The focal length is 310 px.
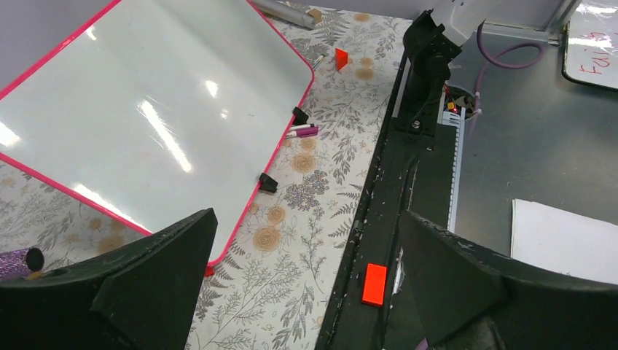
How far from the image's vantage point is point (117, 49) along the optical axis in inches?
15.32

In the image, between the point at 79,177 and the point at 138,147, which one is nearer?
the point at 79,177

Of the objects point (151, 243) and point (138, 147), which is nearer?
point (151, 243)

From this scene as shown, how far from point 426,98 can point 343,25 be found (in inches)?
12.65

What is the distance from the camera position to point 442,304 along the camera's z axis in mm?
99

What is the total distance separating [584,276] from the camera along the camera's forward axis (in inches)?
16.23

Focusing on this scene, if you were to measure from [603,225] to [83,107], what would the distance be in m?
0.709

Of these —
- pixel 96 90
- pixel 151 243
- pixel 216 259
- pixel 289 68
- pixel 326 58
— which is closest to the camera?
pixel 151 243

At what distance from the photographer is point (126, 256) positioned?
88 mm

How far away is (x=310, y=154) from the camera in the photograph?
1.797 ft

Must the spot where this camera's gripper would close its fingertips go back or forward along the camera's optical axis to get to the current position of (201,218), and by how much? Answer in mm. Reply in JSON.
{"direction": "back", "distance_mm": 19}

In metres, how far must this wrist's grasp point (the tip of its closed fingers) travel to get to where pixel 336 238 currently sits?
0.322

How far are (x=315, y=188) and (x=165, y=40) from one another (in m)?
0.306

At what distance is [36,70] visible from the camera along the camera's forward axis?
0.333 m

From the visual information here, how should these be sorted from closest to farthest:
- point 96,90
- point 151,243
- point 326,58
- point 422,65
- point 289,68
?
point 151,243, point 96,90, point 422,65, point 289,68, point 326,58

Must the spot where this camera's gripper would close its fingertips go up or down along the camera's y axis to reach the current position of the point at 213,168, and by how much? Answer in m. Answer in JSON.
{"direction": "up", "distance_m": 0.033}

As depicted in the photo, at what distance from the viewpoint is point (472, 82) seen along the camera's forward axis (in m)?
0.629

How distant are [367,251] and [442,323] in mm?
355

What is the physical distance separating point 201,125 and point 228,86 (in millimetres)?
84

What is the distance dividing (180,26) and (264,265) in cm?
36.5

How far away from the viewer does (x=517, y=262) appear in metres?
0.086

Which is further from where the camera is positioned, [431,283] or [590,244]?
[590,244]

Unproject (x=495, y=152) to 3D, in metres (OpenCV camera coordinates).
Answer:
(0.316, -0.044, 0.531)

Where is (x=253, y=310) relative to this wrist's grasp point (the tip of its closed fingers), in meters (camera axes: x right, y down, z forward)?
(-0.072, 0.156, 0.261)

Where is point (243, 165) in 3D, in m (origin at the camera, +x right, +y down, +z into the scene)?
(-0.103, -0.019, 0.481)

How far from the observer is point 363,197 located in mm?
500

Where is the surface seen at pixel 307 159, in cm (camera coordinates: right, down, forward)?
(-0.5, -3.3, 54.3)
